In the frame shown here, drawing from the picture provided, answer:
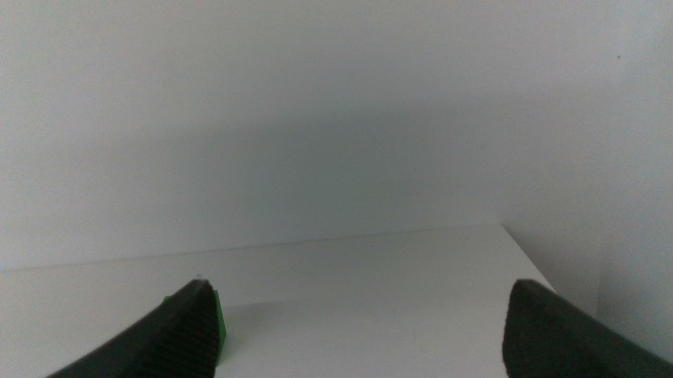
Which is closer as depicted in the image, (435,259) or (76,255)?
(435,259)

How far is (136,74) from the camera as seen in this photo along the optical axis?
22.78 inches

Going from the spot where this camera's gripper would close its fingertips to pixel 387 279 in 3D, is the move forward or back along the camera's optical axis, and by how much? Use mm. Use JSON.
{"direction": "forward", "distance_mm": 425}

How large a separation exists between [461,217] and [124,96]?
0.465 meters

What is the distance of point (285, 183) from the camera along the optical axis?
2.083 ft

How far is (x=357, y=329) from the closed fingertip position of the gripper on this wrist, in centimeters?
35.7

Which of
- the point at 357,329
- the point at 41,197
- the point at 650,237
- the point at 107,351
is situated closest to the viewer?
the point at 107,351

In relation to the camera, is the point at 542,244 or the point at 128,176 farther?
the point at 542,244

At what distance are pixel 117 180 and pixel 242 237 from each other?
179 mm

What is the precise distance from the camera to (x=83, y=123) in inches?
23.56

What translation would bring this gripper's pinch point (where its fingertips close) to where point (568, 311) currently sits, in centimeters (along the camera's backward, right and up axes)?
(2.1, 4.2, 0.7)

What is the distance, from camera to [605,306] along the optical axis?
66.4 cm

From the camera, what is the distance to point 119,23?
1.840 ft

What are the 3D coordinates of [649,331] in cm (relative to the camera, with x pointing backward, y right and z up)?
(-57.7, 38.8, -17.0)

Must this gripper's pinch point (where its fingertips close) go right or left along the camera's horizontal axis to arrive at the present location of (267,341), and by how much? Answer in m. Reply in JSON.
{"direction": "left", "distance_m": 0.067}

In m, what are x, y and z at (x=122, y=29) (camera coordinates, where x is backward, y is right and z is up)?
(-0.563, -0.244, 0.191)

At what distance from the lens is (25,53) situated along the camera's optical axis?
572 millimetres

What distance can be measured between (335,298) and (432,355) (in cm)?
13.4

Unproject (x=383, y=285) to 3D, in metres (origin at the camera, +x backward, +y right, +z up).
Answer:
(-0.535, 0.061, -0.106)

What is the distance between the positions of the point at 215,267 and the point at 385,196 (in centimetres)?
24.3

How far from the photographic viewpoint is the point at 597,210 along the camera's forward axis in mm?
648

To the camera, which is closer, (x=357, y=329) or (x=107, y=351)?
(x=107, y=351)

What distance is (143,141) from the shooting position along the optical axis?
60.7 centimetres

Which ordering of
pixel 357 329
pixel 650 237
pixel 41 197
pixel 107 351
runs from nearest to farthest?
pixel 107 351 < pixel 357 329 < pixel 650 237 < pixel 41 197

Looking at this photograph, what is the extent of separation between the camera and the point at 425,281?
53.1 cm

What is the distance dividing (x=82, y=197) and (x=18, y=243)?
0.122 m

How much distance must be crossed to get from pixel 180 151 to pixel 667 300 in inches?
23.90
